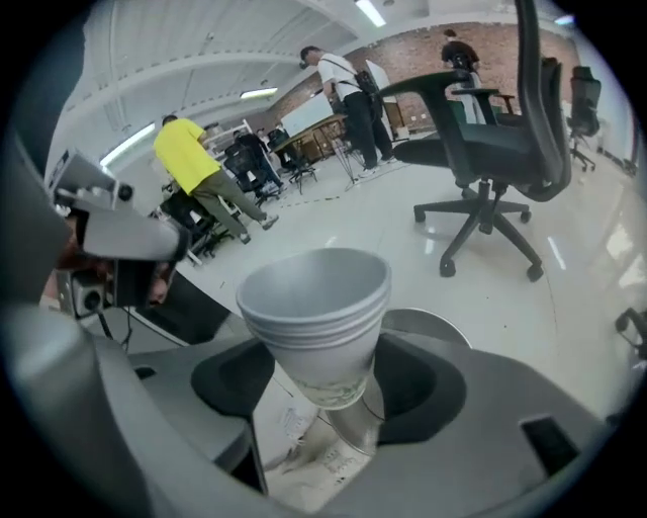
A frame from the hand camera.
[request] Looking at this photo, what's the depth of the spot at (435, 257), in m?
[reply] The spot at (435, 257) sits 0.579 metres from the camera.
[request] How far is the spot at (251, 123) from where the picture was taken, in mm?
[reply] The spot at (251, 123) sits 3478 millimetres from the camera.
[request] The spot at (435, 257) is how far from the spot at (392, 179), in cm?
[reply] The distance separating the spot at (392, 179) and the spot at (435, 257) is roughly 104.3 centimetres.
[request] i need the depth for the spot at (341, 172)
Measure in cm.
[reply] The depth of the spot at (341, 172) is 219.2 centimetres.
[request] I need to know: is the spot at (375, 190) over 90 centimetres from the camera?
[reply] yes
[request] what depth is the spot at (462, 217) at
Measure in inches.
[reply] Relative to the camera, the spot at (462, 217) sits at a depth of 25.4 inches.
